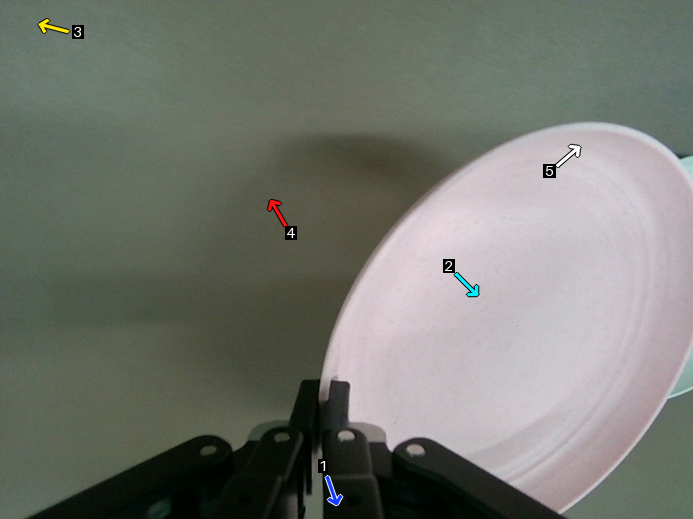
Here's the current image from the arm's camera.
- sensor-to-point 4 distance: 10 in
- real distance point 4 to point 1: 7 in
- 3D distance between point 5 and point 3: 10 in
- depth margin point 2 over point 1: 4 in
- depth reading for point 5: 6 in
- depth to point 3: 8 in
